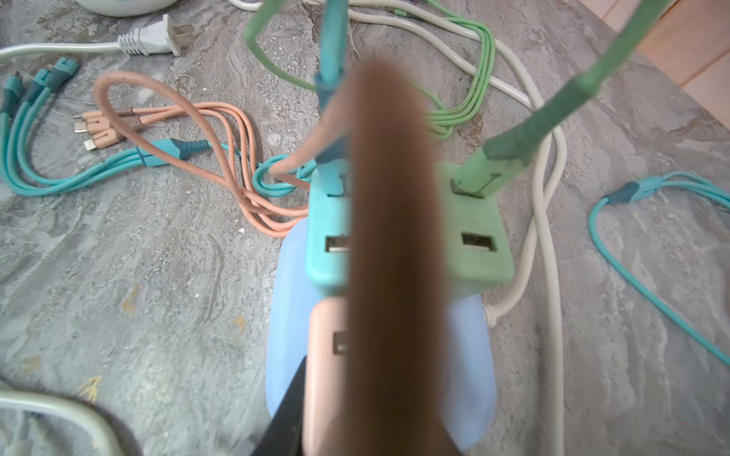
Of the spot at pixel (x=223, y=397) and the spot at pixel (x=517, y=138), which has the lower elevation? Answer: The spot at pixel (x=223, y=397).
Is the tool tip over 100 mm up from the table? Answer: No.
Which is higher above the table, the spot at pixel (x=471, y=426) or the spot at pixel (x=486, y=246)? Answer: The spot at pixel (x=486, y=246).
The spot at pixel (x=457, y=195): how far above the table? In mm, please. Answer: Approximately 79 mm.
